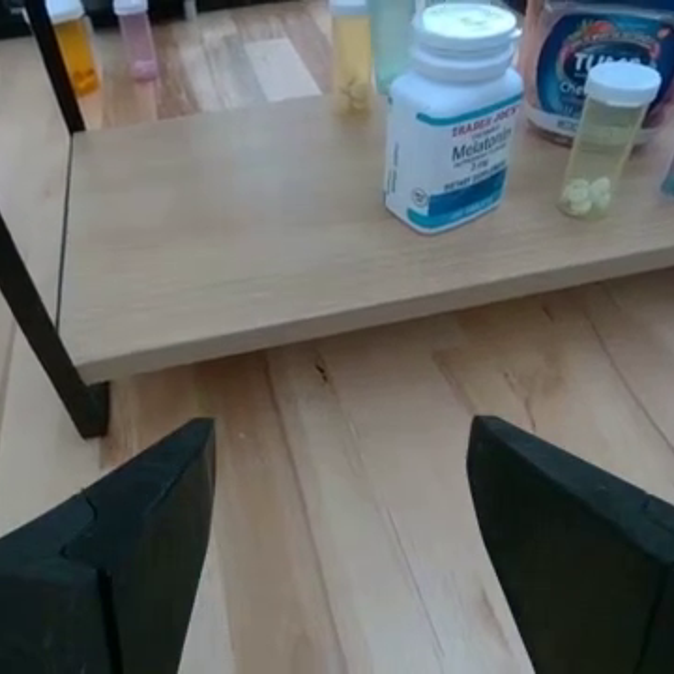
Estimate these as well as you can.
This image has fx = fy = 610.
<question>Is the white labelled bottle right of the gripper or left of it? Reply in plain English.</question>
<answer>To bring the tool in line with the white labelled bottle, nudge it right.</answer>
<question>Tell me the along-axis distance from the gripper's tips to the white labelled bottle. Reply in plain English.</question>
<answer>For the fingertips to be even with the white labelled bottle, the arm must advance 15.4 cm.</answer>
<question>For the hand to aim right at the white labelled bottle, up or down according to its camera? Reply in plain English.</question>
<answer>From the wrist cam's viewpoint, getting the tool on the white labelled bottle means going up.</answer>
